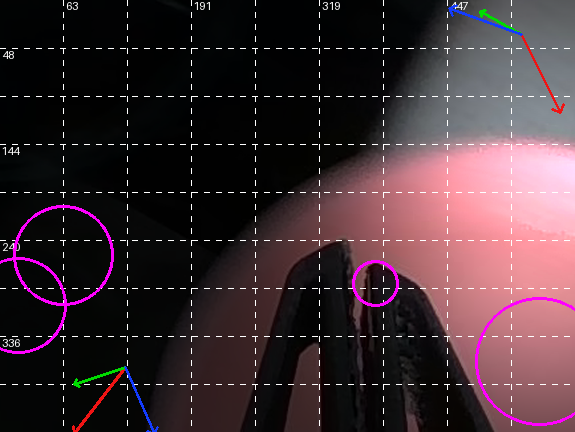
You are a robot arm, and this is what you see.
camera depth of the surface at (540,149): 10 inches
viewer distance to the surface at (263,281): 11 inches
